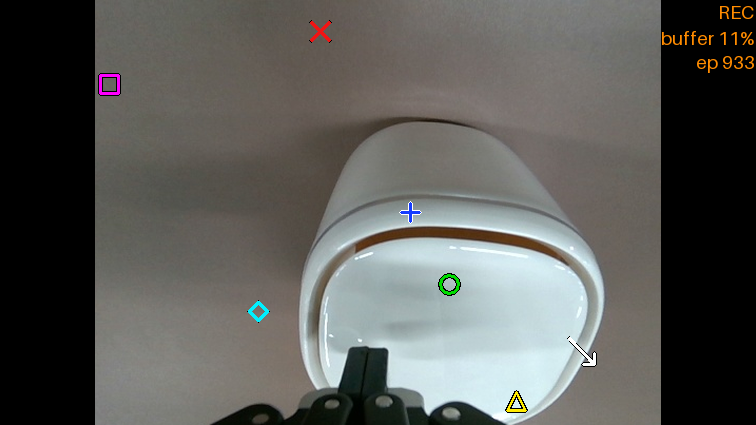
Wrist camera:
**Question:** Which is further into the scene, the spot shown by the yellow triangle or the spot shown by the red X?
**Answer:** spot shown by the red X

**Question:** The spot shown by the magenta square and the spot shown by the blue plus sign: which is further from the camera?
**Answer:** spot shown by the magenta square

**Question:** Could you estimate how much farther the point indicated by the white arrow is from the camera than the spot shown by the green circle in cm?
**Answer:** 21.1

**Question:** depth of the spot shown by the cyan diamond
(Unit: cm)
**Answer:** 35.9

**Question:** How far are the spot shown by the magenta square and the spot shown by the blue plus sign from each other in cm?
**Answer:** 23.4

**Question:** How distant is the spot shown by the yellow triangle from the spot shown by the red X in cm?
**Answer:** 22.9

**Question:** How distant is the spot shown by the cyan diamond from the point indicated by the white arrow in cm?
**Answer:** 31.3

